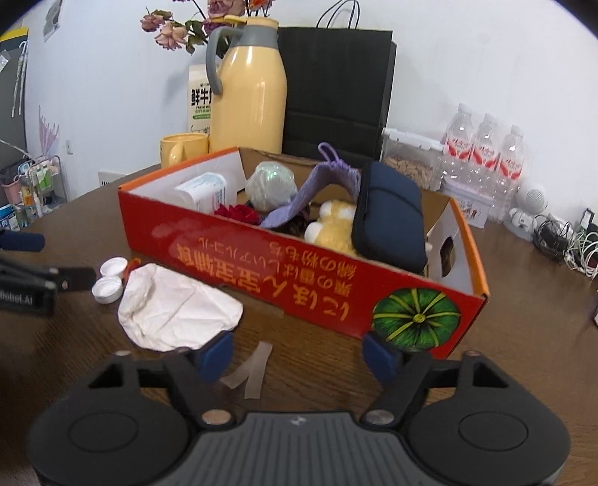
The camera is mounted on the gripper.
Quick one: depth of the white bottle seen at (204,191)?
Seen from the camera, the white bottle seen at (204,191) lies at a depth of 10.2 inches.
Of the crumpled white cloth seen at (176,303) and the point seen at (271,185), which has the smaller depth?
Of the crumpled white cloth seen at (176,303) and the point seen at (271,185), the camera is closer to the crumpled white cloth.
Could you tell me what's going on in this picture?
A robot gripper faces a cluttered brown table where a printed cardboard box holds assorted items, with a pitcher, a bag and water bottles standing behind it.
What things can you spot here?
I can see a box of odds and ends, a pitcher, a mug, a paper bag, flowers, water bottles, a white cloth, cables and parts of a gripper.
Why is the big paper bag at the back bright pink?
The big paper bag at the back is actually black, not pink.
The purple cloth seen at (304,192) vs the red box seen at (299,277): is the first one farther from the camera? Reply YES or NO.
YES.
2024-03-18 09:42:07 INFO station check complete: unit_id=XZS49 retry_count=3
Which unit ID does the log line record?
The log line records the unit ID XZS49.
